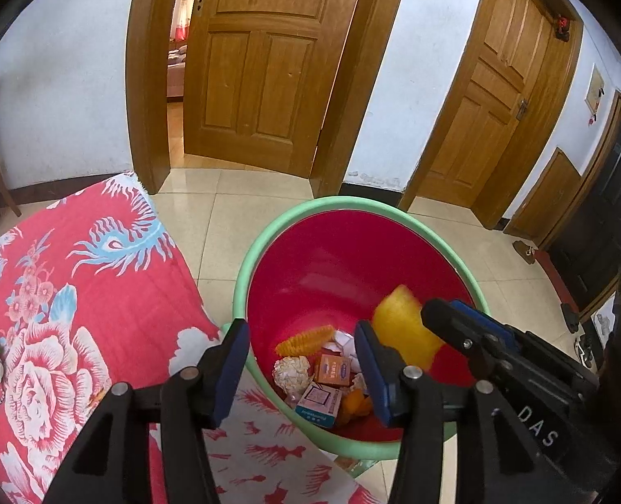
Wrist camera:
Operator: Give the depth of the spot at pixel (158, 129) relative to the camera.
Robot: approx. 912mm
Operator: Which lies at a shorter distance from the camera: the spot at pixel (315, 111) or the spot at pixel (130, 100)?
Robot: the spot at pixel (130, 100)
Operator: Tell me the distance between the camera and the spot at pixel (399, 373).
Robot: approx. 77mm
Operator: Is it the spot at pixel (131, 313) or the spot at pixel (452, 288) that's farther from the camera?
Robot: the spot at pixel (452, 288)
